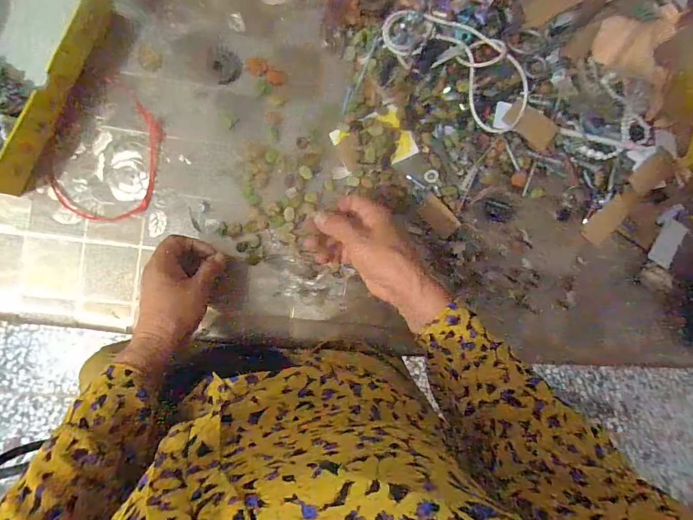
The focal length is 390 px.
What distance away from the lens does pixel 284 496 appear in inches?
7.68

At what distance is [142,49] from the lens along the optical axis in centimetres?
40.2

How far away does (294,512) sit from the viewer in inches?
7.43

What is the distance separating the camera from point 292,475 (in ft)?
0.68

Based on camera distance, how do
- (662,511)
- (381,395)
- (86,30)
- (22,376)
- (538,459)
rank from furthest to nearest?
(22,376), (86,30), (381,395), (538,459), (662,511)

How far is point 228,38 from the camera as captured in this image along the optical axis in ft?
1.38

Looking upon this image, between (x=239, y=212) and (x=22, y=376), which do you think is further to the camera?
(x=22, y=376)

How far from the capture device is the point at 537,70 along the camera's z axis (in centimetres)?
43.6

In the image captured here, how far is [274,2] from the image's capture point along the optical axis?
42.9 cm

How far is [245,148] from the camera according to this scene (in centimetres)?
42.4

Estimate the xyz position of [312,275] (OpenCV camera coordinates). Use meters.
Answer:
(-0.039, 0.017, 0.441)

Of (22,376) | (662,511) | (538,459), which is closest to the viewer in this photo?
(662,511)

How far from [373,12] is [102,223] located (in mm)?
373

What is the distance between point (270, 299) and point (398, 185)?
19.6 cm

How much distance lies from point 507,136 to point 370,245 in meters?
0.23

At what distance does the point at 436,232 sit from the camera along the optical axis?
1.489 feet

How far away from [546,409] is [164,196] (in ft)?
1.35

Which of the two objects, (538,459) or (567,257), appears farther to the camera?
(567,257)

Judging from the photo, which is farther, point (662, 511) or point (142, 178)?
point (142, 178)

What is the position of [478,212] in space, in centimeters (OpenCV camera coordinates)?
(15.7, -5.7, 46.8)

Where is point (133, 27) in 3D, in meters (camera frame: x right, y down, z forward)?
(-0.221, -0.241, 0.398)

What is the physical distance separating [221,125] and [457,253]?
0.30 m

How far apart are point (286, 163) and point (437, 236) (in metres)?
0.19
